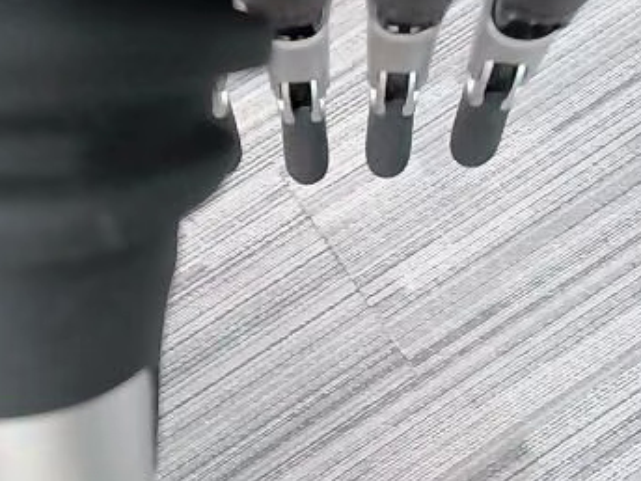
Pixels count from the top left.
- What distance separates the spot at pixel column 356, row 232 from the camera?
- 64cm.
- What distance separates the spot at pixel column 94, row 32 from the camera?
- 5cm.
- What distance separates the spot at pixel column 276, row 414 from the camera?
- 57cm.
